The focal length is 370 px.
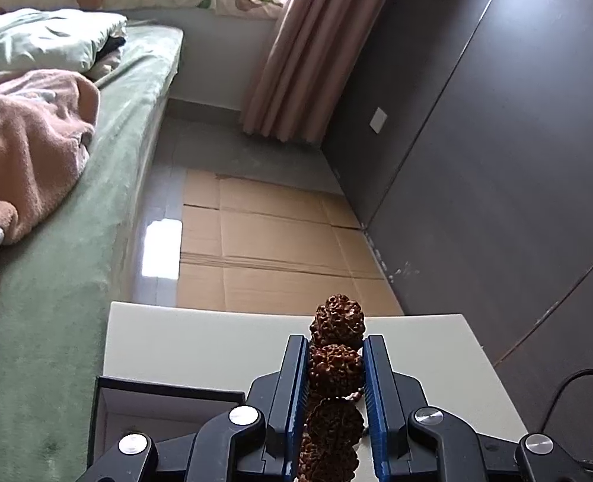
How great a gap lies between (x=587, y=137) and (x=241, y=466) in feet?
2.82

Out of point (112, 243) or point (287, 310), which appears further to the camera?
point (287, 310)

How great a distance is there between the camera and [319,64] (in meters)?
1.49

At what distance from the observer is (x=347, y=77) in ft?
5.27

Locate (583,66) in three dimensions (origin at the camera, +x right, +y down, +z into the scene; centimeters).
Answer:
(64.5, -41.6, 57.5)

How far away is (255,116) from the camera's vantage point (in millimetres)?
1581

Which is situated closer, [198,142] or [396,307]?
[396,307]

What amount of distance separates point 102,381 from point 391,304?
1037 mm

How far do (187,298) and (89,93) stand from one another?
1.845ft

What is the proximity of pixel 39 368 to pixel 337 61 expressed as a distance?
161.2cm

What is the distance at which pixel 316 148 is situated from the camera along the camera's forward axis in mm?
1884

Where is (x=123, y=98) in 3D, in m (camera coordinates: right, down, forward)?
(-0.360, -0.290, 0.651)

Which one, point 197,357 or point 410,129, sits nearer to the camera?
point 197,357

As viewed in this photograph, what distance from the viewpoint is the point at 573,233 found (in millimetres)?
608

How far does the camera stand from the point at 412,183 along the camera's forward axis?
1158 mm

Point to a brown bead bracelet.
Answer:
[335,367]

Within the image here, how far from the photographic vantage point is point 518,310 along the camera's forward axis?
0.72m

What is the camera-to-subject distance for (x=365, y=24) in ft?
4.60
